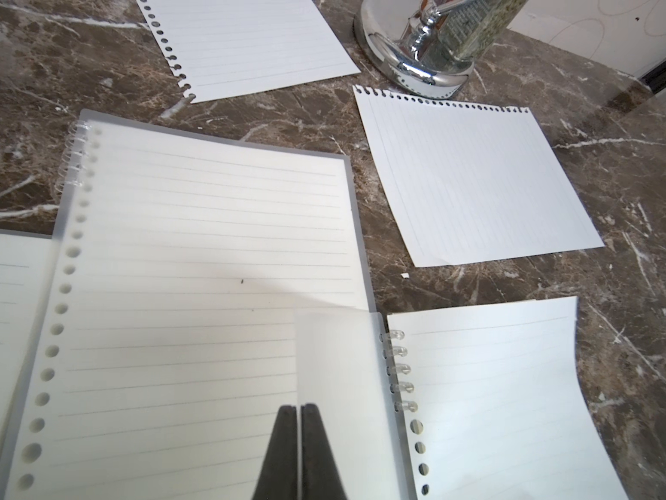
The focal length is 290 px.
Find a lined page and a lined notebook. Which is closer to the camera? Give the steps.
Lined page: at (237, 47), depth ≈ 25.7 cm
Lined notebook: at (506, 450), depth ≈ 18.4 cm
Compare the depths: 18.4 < 25.7
Answer: lined notebook
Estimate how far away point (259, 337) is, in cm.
16.6
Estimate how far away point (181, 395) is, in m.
0.146
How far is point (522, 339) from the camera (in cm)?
22.2
